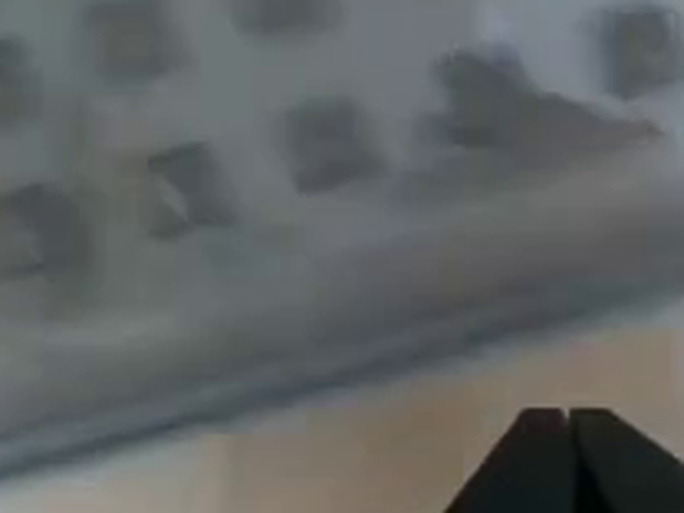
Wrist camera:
(1) Report the point-to-point distance between the surface at column 465, row 383 and the surface at column 50, row 47.
Solution: 59 mm
(2) Tell me how far into the scene the surface at column 465, row 383 sits, measured from the camera.
Solution: 117 mm
(3) what depth is the surface at column 560, row 406 at
Solution: 115 mm
(4) How far is the surface at column 50, row 47 from where the picture was taken?
Solution: 120 mm
